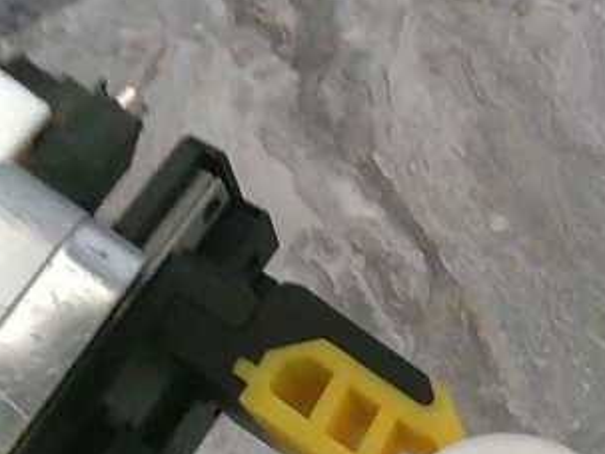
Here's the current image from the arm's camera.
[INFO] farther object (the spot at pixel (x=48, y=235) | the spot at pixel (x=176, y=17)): the spot at pixel (x=176, y=17)
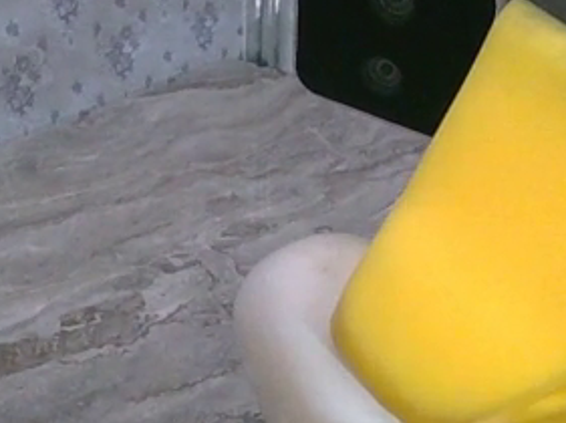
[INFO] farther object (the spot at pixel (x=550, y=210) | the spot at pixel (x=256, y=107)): the spot at pixel (x=256, y=107)
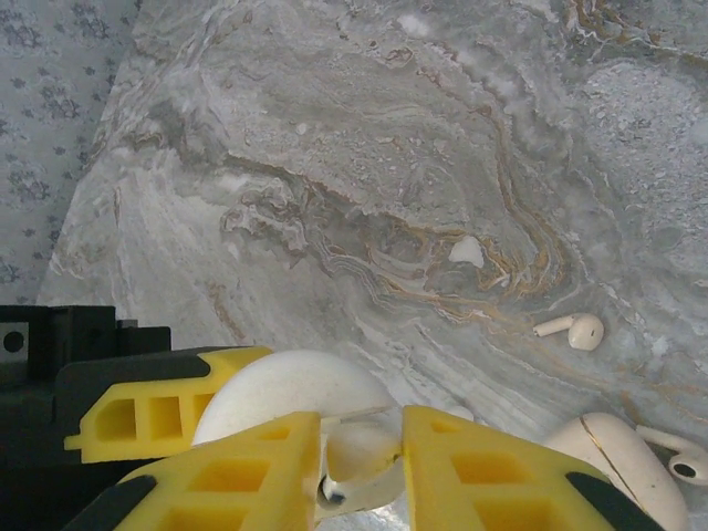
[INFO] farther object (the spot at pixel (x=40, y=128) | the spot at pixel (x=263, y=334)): the spot at pixel (x=40, y=128)
